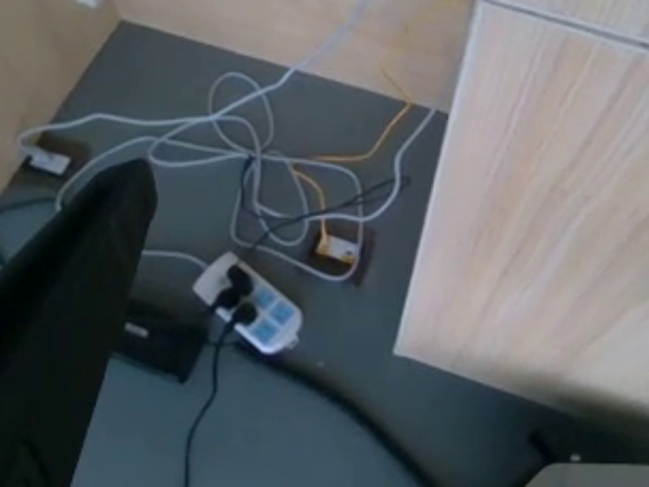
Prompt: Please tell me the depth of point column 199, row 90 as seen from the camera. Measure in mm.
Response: Somewhere near 1162 millimetres.

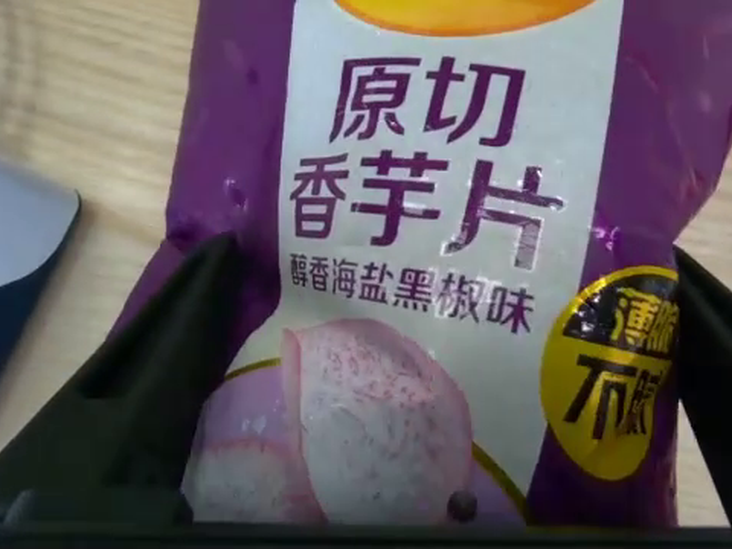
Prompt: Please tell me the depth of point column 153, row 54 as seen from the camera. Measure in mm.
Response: Somewhere near 188 millimetres.

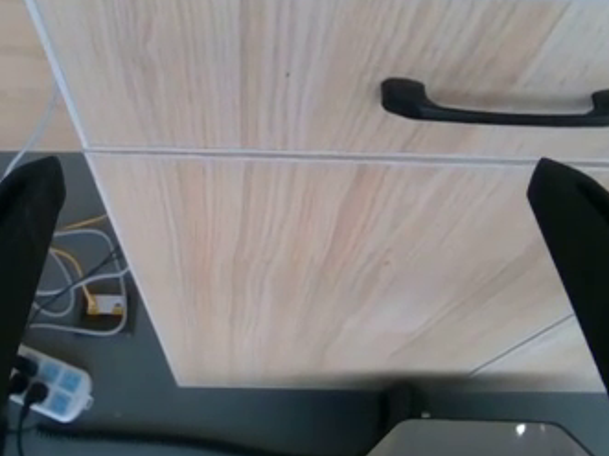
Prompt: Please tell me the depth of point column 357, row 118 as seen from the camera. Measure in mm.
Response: Somewhere near 320 millimetres.

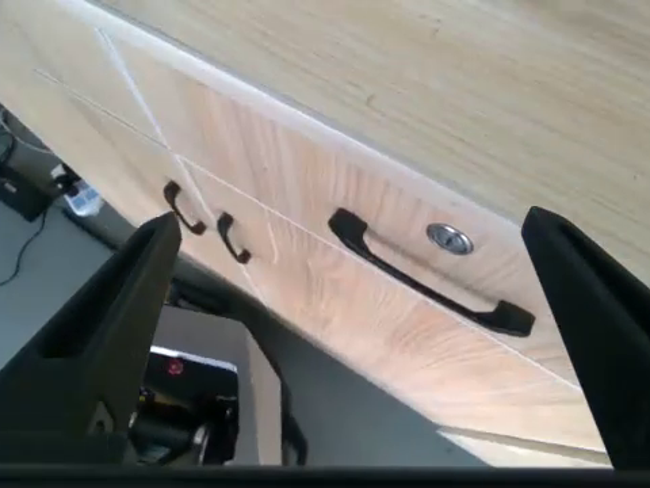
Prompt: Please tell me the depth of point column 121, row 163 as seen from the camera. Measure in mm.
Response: Somewhere near 537 millimetres.

